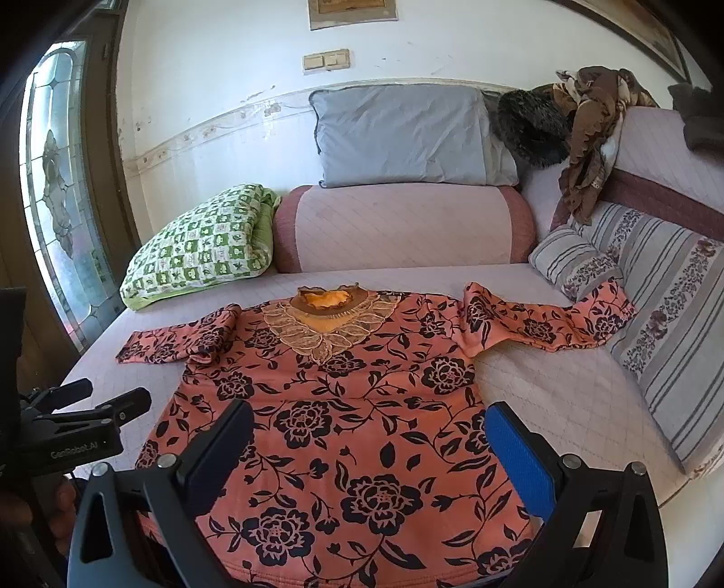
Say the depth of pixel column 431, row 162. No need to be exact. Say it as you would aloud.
seventy-seven centimetres
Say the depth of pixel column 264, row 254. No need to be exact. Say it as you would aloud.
seventy-two centimetres
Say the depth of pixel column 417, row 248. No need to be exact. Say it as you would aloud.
seventy-seven centimetres
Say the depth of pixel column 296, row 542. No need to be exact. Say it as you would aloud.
twenty-one centimetres
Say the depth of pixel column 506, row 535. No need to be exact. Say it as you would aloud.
nineteen centimetres
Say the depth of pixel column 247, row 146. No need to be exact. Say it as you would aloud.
eighty-nine centimetres
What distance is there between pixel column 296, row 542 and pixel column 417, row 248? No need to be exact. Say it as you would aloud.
seventy-three centimetres
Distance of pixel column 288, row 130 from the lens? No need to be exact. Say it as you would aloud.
eighty-six centimetres
